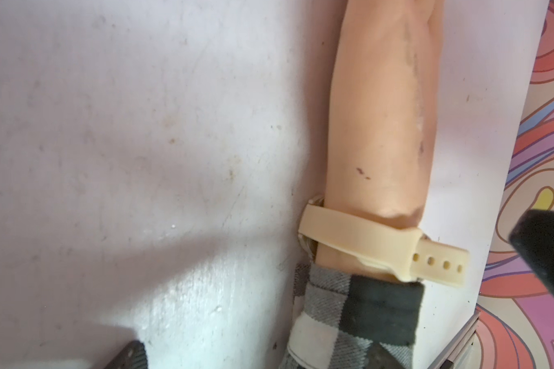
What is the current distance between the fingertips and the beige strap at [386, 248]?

6.8cm

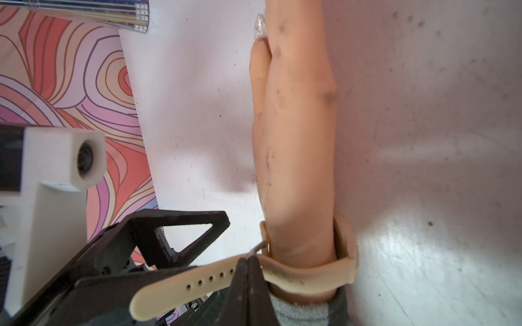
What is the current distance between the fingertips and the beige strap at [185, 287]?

3.5cm

